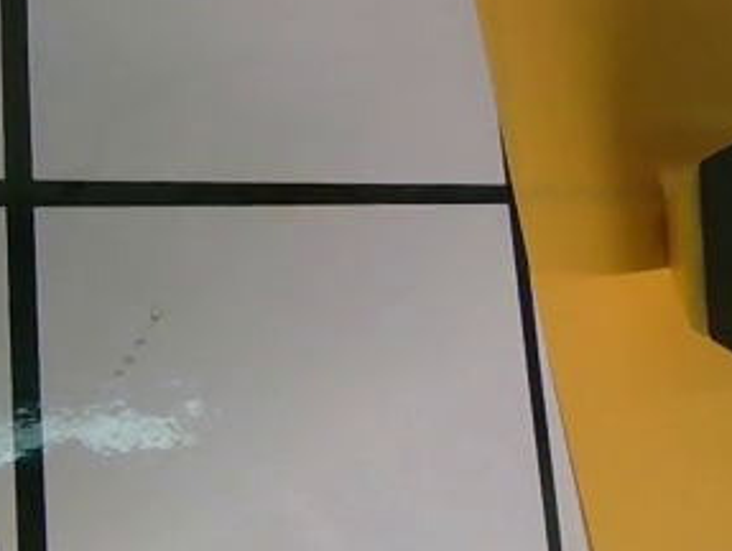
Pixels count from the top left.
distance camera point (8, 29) Somewhere near 15.0cm.
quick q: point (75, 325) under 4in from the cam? no
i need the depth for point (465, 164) Maybe 20.0cm.
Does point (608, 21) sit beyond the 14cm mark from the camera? yes
